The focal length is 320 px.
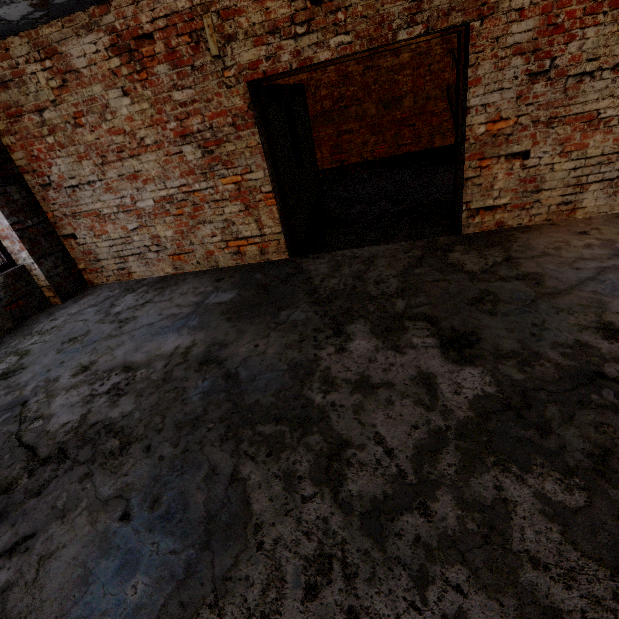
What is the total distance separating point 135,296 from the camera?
4.66 m

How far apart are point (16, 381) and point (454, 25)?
18.8 feet

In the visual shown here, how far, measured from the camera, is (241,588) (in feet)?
4.59

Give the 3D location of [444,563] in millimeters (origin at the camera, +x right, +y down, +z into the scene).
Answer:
(561, 1057, 1335)

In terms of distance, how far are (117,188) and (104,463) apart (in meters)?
3.91

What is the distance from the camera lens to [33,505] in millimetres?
1969

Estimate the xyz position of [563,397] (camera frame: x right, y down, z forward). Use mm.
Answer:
(1495, 519, 1884)

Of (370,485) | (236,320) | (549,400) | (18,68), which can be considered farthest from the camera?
(18,68)

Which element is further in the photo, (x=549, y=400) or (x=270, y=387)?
(x=270, y=387)

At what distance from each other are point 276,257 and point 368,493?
369 cm

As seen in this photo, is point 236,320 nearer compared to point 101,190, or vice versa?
point 236,320

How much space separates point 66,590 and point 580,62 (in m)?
5.73

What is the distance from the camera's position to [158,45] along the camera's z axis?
3613 millimetres

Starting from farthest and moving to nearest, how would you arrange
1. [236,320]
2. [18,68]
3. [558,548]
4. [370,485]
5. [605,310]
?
[18,68] > [236,320] > [605,310] > [370,485] > [558,548]

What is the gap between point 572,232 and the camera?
3672 mm

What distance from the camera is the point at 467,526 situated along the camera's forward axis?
1.43 meters

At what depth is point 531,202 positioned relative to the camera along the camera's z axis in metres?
3.96

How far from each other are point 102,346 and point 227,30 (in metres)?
3.71

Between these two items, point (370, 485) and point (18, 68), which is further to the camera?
point (18, 68)

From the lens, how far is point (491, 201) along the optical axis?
4007mm

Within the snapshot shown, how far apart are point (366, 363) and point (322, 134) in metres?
11.6

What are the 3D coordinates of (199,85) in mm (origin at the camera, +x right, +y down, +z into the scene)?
(-1299, -2640, 3766)

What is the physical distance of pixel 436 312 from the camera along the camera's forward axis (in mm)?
2860
